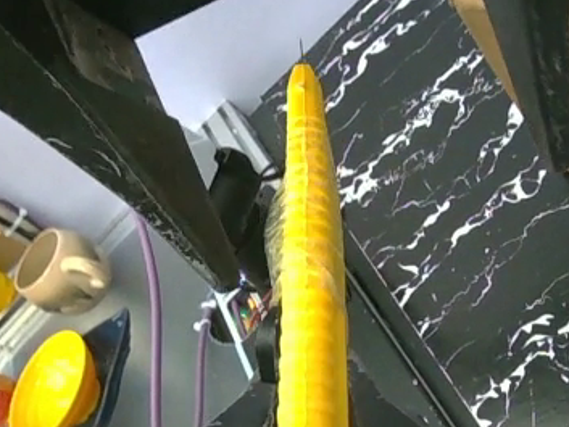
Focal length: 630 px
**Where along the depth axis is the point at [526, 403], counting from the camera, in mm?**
399 mm

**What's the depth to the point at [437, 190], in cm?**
54.4 cm

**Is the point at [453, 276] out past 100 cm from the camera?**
no

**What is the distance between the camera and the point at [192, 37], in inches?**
31.6 in

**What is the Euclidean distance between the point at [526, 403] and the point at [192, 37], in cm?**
59.3 cm

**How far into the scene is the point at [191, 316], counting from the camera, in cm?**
67.4 cm

